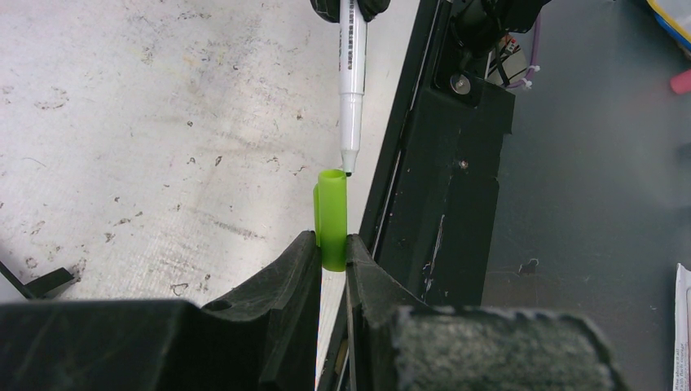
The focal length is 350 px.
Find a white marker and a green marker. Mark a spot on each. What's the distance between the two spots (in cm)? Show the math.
White marker: pixel (354, 26), depth: about 12.4 cm
Green marker: pixel (329, 189), depth: about 13.2 cm
Offset in the image plane: about 5.8 cm
Depth offset = 13.2 - 12.4 = 0.8 cm
Total distance = sqrt(offset in the image plane^2 + depth offset^2) = sqrt(5.8^2 + 0.8^2) = 5.9 cm
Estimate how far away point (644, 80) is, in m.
0.590
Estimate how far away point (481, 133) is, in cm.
44.7
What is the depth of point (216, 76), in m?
0.356
